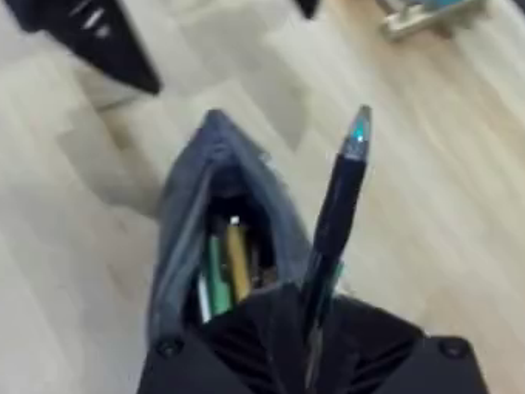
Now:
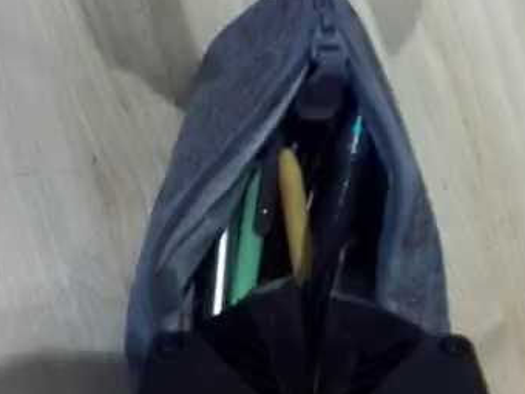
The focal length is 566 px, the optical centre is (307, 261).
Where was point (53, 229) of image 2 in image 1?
[91, 317]
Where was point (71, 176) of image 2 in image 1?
[96, 280]
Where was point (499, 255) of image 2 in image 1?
[410, 264]
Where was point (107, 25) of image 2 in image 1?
[100, 181]
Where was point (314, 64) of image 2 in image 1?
[226, 165]
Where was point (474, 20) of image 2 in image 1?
[348, 113]
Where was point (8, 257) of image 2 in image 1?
[65, 341]
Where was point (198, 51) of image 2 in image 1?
[160, 180]
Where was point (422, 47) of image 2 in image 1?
[315, 140]
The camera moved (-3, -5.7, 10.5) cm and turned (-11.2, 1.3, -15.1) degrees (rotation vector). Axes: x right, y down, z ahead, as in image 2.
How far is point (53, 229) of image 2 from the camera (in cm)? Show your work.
In image 1: (91, 317)
Lens distortion: small
Without the rotation = (91, 317) rotated by (11.2, -1.3, 15.1) degrees = (81, 146)
Shift in y = 146 - 229 = -83 px
Pixels from centre = 146 - 261 = -115 px
Depth = (focal length * move down - pixels from centre * move ahead) / shift = (566 * (-5.7) - (-115) * 10.5) / (-83) = (-3226.2 - (-1207.5)) / (-83) = -2018.7 / (-83) = 24.3 cm
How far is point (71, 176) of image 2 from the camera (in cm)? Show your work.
In image 1: (96, 280)
Lens distortion: small
Without the rotation = (96, 280) rotated by (11.2, -1.3, 15.1) degrees = (94, 110)
Shift in y = 110 - 176 = -66 px
Pixels from centre = 110 - 261 = -151 px
Depth = (focal length * move down - pixels from centre * move ahead) / shift = (566 * (-5.7) - (-151) * 10.5) / (-66) = (-3226.2 - (-1585.5)) / (-66) = -1640.7 / (-66) = 24.9 cm
